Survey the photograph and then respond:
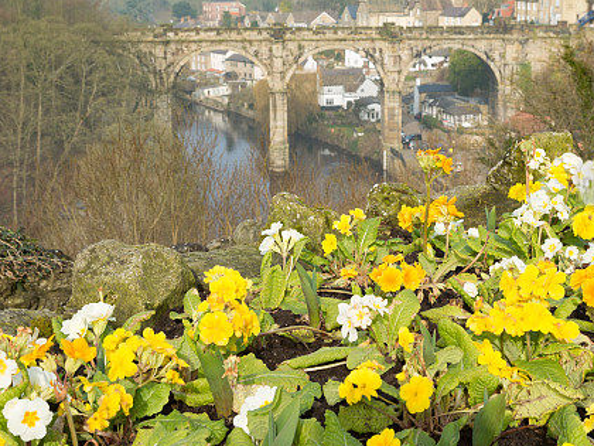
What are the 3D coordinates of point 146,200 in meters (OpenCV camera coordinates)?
(-3.17, -0.49, 15.56)

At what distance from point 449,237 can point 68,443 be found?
2349 mm

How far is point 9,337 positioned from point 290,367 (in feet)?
3.48

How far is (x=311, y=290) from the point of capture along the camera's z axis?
3342 mm

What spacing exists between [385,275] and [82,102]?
1248 inches

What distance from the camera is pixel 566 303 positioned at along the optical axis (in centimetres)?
294

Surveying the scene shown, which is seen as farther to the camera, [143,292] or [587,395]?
[143,292]

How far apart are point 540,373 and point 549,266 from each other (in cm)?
44

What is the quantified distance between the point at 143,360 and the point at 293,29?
1816 inches

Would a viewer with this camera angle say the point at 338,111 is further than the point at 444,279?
Yes

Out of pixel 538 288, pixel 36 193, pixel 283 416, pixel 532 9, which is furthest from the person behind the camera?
pixel 532 9

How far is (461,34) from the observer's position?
48.8 m

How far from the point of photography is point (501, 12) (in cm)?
7100

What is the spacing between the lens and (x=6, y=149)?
3158cm

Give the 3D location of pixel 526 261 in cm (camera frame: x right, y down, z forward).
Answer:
(121, 20, 382)

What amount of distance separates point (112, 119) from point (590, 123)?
23.3 m

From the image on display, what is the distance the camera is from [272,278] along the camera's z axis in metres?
3.60

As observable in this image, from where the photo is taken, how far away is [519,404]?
250 centimetres

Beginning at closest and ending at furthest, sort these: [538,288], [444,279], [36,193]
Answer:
[538,288] → [444,279] → [36,193]

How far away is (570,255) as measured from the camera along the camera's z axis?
316cm

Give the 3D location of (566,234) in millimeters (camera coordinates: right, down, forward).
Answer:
(1620, 67, 4342)

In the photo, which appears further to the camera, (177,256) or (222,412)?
(177,256)

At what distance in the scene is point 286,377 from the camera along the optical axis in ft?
9.06
